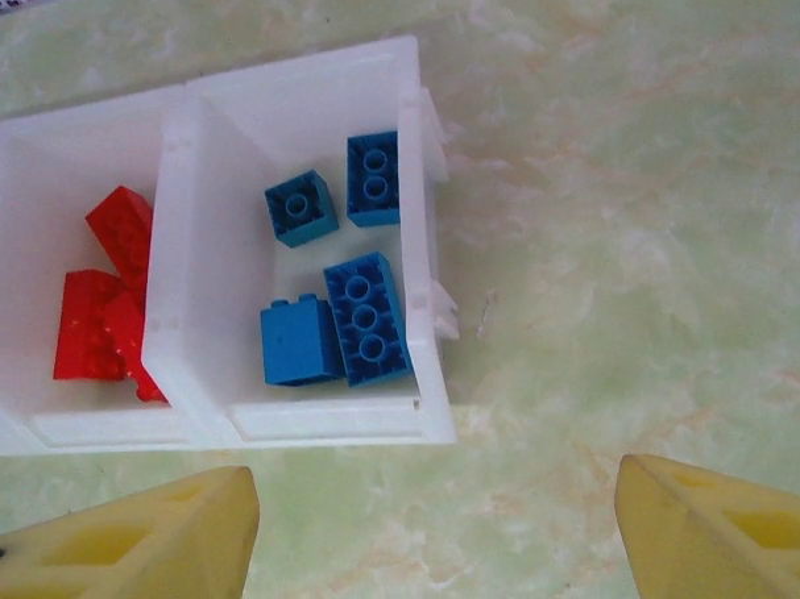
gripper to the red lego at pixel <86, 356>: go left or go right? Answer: left
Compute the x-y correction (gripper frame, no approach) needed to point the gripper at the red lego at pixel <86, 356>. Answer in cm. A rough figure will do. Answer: 19 left, then 9 down
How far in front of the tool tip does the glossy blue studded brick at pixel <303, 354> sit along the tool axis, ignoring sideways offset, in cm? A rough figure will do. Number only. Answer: 15
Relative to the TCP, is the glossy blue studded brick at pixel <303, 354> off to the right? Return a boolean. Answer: false
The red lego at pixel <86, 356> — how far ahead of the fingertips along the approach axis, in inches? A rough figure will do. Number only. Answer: 7
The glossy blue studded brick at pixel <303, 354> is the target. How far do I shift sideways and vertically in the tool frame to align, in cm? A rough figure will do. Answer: 6 left, then 7 down
